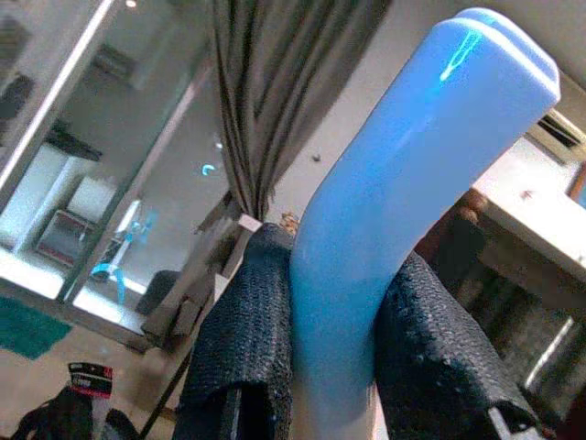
Q1. Report the depth value at the surface at [368, 156].
(1) 0.064 metres
(2) 0.041 metres
A1. (1)

Q2. How far back from the lens is the light-blue plastic dustpan handle at [395, 210]?
(1) 0.070 metres
(2) 0.034 metres
A2. (1)

Q3. What's the distance to the surface at [358, 333] from the camera position?
(1) 0.075 metres
(2) 0.047 metres
A3. (1)

Q4. Tell me the distance from the camera to the surface at [378, 292].
(1) 0.072 metres
(2) 0.158 metres
A4. (1)

Q5. How far is the surface at [372, 174] to the light-blue plastic dustpan handle at [395, 210]?
A5. 0.009 metres.

